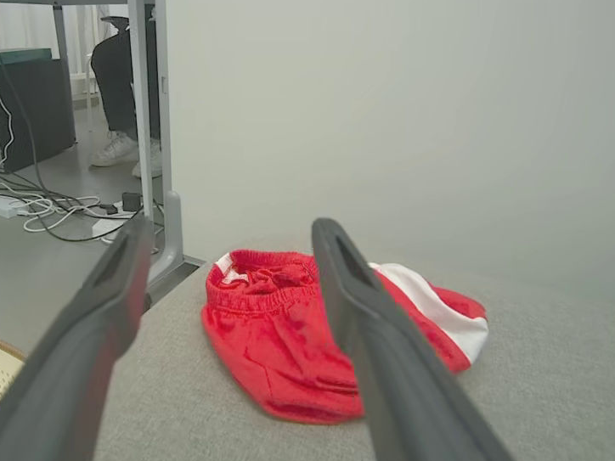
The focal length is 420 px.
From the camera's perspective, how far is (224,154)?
869 mm

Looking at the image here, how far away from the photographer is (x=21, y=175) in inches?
64.75

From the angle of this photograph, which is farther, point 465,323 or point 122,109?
point 122,109

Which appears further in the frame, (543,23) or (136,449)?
(543,23)

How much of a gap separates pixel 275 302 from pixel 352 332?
27.2cm

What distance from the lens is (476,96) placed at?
26.32 inches

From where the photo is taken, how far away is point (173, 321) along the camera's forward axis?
0.368m

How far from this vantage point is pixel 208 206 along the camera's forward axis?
93.8 centimetres

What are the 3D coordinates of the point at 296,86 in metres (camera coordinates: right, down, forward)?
(-0.020, -0.266, 0.756)

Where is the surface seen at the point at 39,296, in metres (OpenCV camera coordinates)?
(-0.678, 0.173, 0.980)

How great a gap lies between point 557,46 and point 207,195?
679 mm

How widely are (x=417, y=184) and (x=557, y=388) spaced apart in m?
0.473

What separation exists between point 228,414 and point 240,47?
68.2 cm

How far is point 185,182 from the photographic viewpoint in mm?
937

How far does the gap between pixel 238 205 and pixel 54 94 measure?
1.496 meters

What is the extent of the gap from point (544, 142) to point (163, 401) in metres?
0.641

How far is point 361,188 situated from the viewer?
0.791 m

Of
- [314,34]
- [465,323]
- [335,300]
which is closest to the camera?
[335,300]

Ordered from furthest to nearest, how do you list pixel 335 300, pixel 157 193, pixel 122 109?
pixel 122 109, pixel 157 193, pixel 335 300

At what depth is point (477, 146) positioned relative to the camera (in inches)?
27.46

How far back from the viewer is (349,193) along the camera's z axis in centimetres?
80.3

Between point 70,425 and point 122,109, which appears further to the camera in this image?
point 122,109

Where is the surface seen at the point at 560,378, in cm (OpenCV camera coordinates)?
(18.2, 10.7, 33.3)
